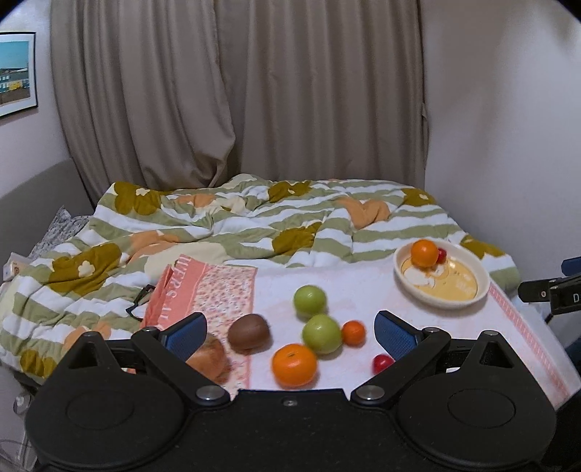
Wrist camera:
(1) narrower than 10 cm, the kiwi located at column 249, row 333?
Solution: yes
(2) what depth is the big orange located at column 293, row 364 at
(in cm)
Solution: 30.9 cm
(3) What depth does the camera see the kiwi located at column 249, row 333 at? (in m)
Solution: 0.365 m
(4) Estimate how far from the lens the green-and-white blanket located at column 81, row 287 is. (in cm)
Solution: 76.0 cm
